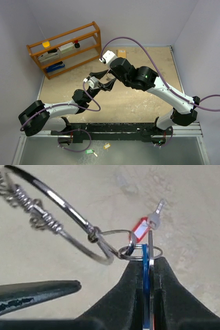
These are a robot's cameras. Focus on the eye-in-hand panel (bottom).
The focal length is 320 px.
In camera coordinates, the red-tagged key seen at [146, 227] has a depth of 51.6 centimeters.
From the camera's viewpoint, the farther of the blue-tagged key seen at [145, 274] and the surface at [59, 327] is the blue-tagged key seen at [145, 274].
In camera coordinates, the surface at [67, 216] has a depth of 47.6 centimeters.
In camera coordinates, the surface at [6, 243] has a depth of 45.1 centimeters.
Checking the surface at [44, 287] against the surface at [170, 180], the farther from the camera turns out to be the surface at [170, 180].
